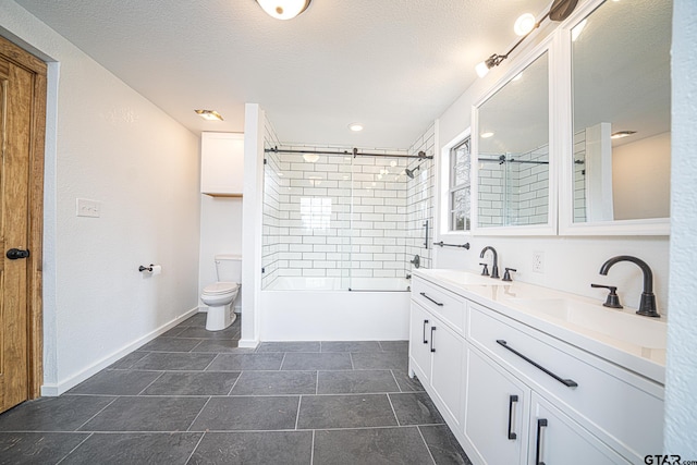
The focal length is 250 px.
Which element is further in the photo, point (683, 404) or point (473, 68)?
point (473, 68)

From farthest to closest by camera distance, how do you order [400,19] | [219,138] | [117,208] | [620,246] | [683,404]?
[219,138] → [117,208] → [400,19] → [620,246] → [683,404]

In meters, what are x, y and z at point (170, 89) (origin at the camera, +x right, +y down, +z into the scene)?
(-1.59, -1.28, 2.27)

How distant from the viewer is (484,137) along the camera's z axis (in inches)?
74.3

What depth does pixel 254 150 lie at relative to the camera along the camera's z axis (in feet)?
8.18

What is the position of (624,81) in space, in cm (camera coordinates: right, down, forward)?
(111, -61, 102)

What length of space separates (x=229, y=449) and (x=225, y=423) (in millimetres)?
206

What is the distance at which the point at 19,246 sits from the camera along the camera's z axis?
159 cm

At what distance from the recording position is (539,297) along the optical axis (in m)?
1.15

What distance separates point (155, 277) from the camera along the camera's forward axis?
8.72 feet

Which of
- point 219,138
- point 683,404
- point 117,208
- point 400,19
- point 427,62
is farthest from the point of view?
point 219,138

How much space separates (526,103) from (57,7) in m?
2.78

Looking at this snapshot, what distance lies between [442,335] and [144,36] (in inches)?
105

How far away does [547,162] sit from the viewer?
1345 millimetres

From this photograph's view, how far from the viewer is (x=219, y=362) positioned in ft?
7.24

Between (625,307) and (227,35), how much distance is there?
8.17 feet

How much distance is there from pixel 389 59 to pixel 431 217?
158 cm

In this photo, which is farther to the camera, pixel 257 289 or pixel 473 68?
pixel 257 289

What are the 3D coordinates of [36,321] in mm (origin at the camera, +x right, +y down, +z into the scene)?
(-2035, 582, 1650)

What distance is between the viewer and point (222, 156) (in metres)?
3.16

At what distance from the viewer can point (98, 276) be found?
2.00 meters

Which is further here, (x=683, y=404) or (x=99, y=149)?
(x=99, y=149)

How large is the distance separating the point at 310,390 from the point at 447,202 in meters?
2.05
